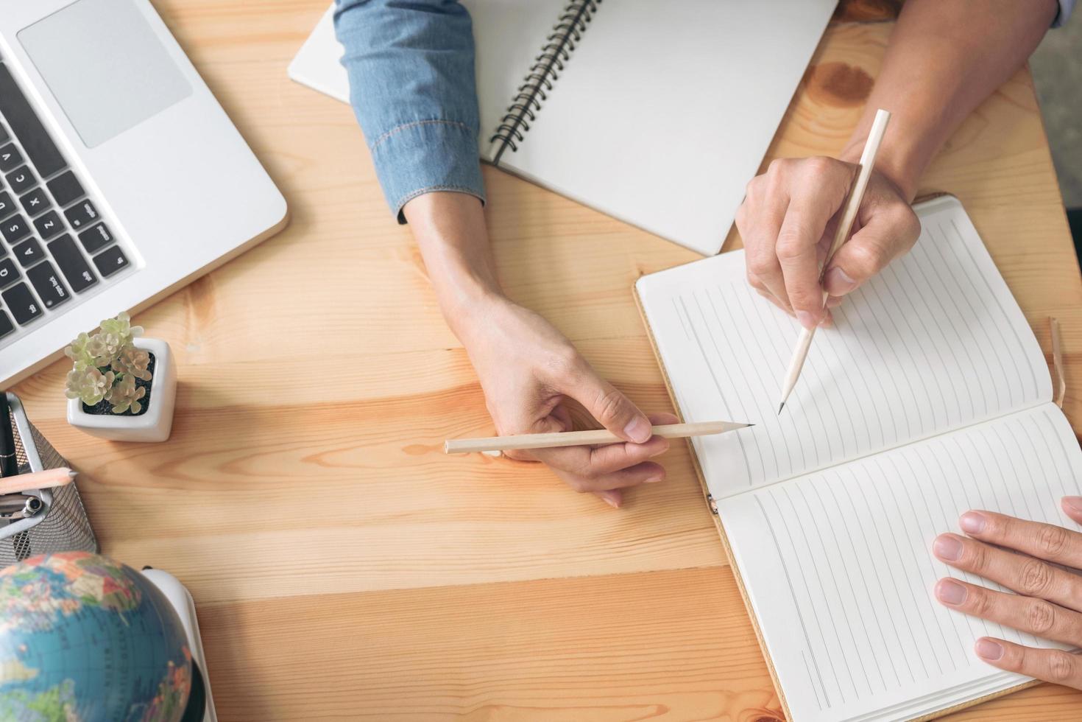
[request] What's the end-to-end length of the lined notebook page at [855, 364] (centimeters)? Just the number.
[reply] 21.6
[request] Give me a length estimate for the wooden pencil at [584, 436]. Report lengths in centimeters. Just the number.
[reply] 16.4
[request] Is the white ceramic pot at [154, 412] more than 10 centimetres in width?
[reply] no
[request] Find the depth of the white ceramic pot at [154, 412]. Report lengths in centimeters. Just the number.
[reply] 59.0
